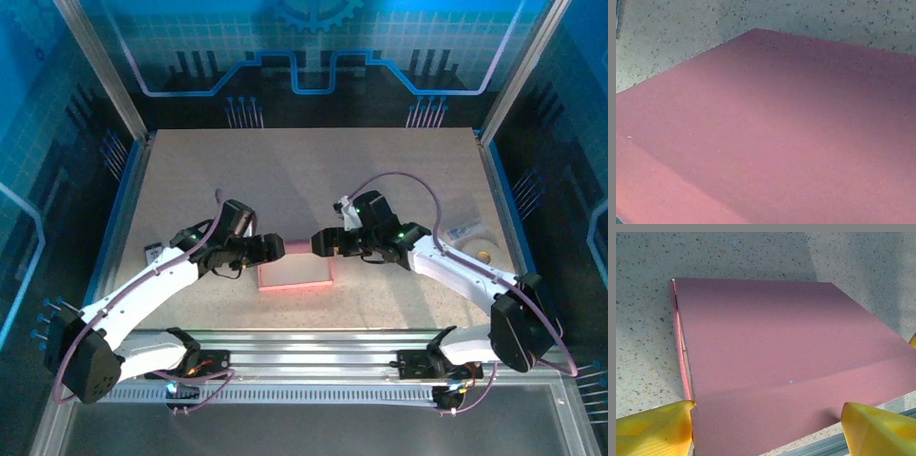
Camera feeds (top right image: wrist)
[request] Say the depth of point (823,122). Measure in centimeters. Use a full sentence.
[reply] Point (823,122) is at a depth of 15.8 cm.
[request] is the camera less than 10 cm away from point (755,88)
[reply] nope
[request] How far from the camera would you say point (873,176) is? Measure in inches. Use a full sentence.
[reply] In camera coordinates, point (873,176) has a depth of 4.9 in.
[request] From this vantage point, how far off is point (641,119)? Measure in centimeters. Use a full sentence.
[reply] The estimated depth of point (641,119) from the camera is 18.5 cm.
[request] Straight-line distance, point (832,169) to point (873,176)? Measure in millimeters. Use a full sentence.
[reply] A string stretched from point (832,169) to point (873,176) would measure 14 mm.
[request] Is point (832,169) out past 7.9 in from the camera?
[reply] nope
